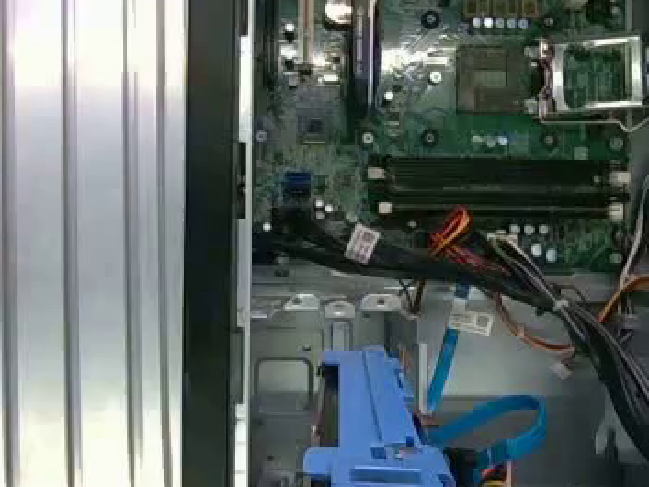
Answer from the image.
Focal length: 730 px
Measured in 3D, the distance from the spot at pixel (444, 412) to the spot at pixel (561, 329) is 92 millimeters.
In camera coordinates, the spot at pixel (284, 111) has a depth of 455 millimeters.
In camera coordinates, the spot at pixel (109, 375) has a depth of 473 millimeters.
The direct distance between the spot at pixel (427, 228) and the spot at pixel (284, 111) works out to 115 millimeters.
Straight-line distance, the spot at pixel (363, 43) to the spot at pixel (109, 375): 264 millimeters.
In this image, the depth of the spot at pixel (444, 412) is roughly 470 millimeters.
